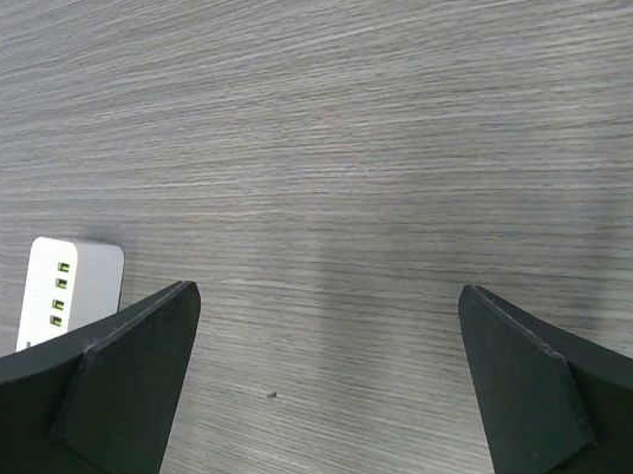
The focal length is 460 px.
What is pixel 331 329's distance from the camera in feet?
0.687

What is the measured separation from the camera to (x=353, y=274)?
206 millimetres

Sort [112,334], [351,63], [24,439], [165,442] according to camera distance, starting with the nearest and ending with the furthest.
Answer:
1. [24,439]
2. [112,334]
3. [165,442]
4. [351,63]

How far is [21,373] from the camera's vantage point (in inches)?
2.98

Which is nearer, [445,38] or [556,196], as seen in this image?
[556,196]

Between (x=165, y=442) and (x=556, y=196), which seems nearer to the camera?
(x=165, y=442)

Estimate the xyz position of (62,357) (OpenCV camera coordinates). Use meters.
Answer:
(-0.046, 0.022, 0.085)

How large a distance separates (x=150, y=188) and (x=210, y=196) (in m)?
0.050

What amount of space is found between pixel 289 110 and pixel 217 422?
164mm

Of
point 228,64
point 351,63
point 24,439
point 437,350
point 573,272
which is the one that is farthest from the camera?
point 228,64

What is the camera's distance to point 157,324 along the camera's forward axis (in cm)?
11.8

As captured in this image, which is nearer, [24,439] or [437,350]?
[24,439]

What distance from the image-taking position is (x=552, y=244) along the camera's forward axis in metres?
0.164

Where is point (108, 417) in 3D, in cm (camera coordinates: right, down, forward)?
(-4.2, 3.6, 9.3)

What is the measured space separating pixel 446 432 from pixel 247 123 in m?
0.175

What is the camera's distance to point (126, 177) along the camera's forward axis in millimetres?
292

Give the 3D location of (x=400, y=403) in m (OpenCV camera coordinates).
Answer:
(0.035, 0.069, 0.190)

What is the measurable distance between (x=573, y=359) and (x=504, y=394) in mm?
29

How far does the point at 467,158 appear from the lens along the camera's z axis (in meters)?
0.182

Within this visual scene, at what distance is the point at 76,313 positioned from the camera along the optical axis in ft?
0.872

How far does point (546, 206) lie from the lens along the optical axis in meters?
0.166

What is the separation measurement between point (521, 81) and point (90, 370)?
0.559ft

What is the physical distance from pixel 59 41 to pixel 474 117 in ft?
1.026
